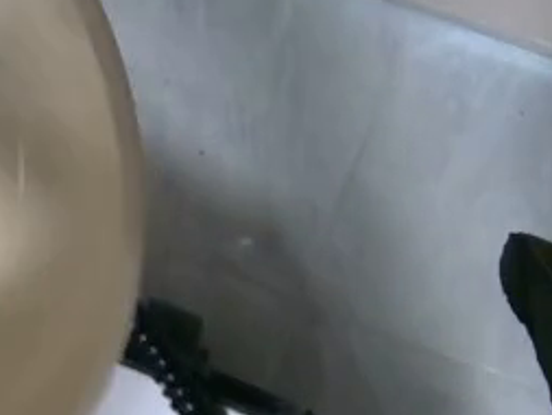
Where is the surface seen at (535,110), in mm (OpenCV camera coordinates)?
(213, -79, 633)

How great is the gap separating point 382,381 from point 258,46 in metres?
0.315

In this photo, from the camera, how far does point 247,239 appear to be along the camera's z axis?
0.645m

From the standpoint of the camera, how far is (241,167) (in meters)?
0.640

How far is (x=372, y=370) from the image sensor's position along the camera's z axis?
0.652 m

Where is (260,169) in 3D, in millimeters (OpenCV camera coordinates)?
(-14, -33, 640)

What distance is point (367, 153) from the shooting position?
2.089ft

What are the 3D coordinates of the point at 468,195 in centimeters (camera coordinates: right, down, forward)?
(16.2, -0.9, 63.7)

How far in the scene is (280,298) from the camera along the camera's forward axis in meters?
0.650

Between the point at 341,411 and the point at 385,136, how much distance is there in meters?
0.250

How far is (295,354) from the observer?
2.146 feet

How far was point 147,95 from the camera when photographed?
0.641m

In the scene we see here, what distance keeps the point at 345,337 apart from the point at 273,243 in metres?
0.107

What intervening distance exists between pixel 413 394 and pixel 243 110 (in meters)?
0.295

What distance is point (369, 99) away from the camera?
2.080ft

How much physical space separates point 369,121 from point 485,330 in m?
0.209

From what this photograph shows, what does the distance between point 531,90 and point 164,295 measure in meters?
0.359

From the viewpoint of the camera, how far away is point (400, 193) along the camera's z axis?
0.639m
